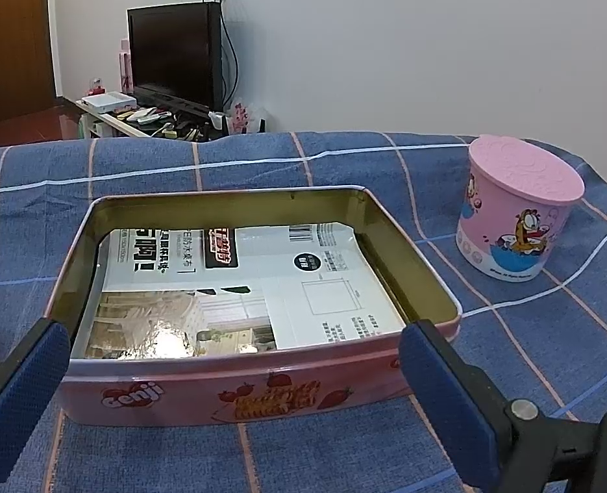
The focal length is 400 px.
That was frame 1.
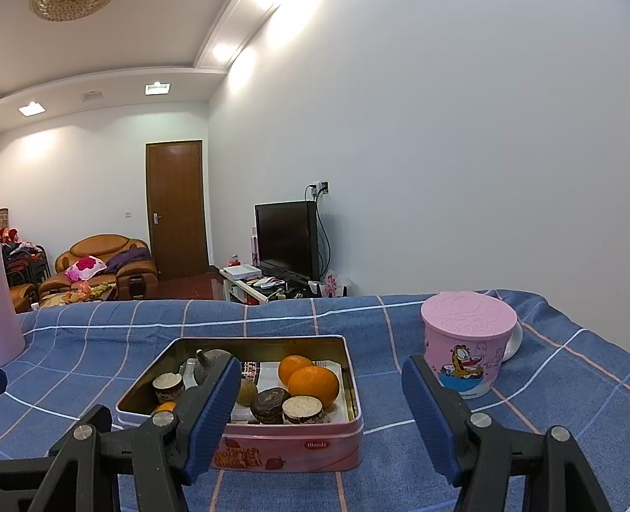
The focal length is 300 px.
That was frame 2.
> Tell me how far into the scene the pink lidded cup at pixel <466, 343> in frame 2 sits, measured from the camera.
The depth is 231 mm.
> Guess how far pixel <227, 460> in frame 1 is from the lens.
The camera is 159 mm from pixel <227, 460> in frame 1.
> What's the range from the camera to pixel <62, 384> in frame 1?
That's 140 mm.
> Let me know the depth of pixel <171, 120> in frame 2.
Its depth is about 3857 mm.
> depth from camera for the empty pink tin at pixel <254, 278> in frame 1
268 mm or so.
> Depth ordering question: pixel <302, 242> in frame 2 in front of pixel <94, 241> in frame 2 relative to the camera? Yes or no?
Yes
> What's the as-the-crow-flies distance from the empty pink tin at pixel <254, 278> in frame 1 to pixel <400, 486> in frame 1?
The distance is about 164 mm.
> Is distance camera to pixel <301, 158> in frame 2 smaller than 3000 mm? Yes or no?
Yes
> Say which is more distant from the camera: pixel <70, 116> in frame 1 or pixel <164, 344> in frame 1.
Probably pixel <70, 116> in frame 1.
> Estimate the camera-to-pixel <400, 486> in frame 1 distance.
Approximately 152 mm.
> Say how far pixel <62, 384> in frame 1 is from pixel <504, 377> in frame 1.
Straight line: 230 mm.
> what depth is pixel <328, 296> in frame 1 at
It's roughly 261 mm from the lens.
